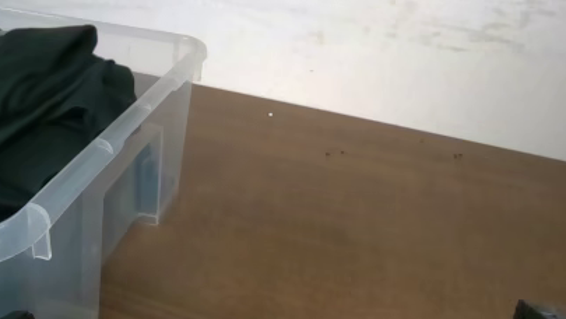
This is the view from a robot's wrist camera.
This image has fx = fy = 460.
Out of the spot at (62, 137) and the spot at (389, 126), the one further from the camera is the spot at (389, 126).
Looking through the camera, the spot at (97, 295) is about 0.28 metres away.
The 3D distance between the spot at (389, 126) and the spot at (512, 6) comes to 0.20 metres.
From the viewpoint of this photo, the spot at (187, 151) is 0.49 metres away.
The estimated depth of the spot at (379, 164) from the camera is 0.52 metres.
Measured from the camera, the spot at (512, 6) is 0.54 metres away.
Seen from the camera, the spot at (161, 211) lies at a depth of 0.39 metres.
